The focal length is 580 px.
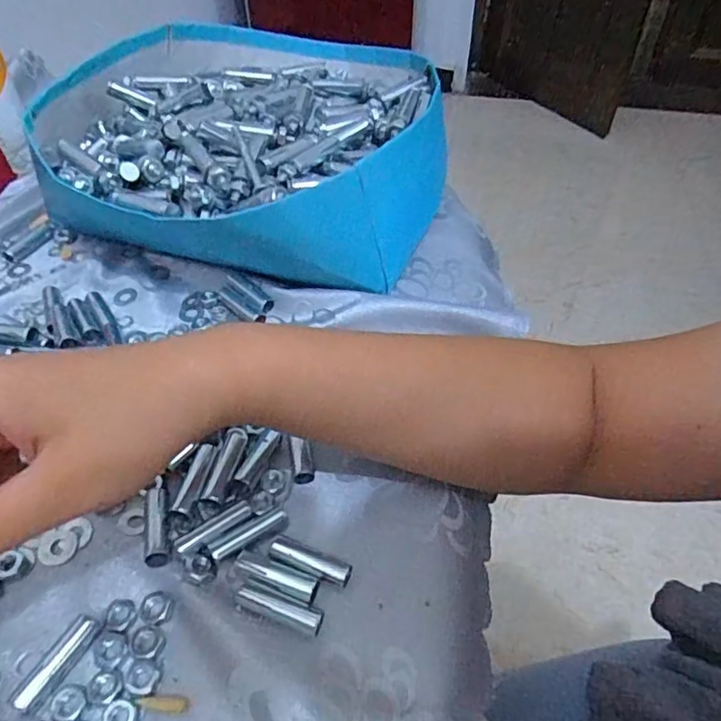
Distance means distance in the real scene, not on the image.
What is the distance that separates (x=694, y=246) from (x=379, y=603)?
74.56 inches

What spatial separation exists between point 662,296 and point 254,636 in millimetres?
1680

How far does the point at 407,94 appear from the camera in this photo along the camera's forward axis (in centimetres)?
43.2

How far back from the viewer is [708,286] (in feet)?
5.42

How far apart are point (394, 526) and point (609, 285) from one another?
153.2 cm

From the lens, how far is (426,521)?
0.29m

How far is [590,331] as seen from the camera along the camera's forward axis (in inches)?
62.66

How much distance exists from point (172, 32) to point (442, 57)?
6.922ft

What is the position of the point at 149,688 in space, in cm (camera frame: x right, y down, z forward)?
(-8.6, 13.4, 23.6)

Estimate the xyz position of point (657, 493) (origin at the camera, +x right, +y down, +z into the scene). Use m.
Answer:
(0.150, 0.067, 0.290)

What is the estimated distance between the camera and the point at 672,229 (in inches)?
72.94

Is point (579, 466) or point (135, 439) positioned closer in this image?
point (135, 439)

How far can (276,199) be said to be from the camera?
33.2 cm

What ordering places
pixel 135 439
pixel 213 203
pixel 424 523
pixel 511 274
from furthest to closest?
pixel 511 274 → pixel 213 203 → pixel 424 523 → pixel 135 439

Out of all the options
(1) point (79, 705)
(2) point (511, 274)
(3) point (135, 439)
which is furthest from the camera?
(2) point (511, 274)

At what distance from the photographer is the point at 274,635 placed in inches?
9.76

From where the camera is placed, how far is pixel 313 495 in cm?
29.8

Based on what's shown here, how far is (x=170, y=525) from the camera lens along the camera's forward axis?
0.28 m

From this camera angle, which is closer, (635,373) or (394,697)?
(394,697)

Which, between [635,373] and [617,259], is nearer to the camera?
[635,373]

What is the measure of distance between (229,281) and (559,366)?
0.23 m

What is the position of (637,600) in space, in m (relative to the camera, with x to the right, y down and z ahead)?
(0.467, 0.404, 0.971)

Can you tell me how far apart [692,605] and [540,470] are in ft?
0.72
